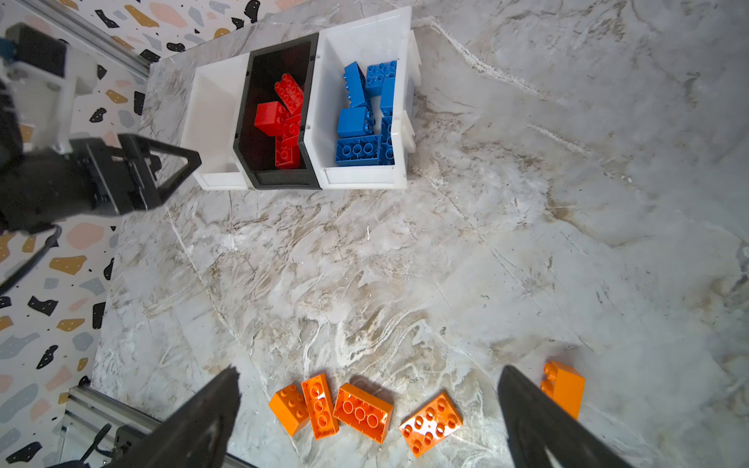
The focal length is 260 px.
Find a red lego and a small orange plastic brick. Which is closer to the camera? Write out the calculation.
Red lego: pixel (271, 116), depth: about 37.3 cm
Small orange plastic brick: pixel (438, 420), depth: about 27.5 cm
Comparison: 27.5 < 37.3
Answer: small orange plastic brick
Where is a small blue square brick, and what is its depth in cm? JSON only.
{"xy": [383, 70], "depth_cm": 35.4}
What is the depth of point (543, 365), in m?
0.256
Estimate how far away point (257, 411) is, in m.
0.377
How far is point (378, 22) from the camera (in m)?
0.303
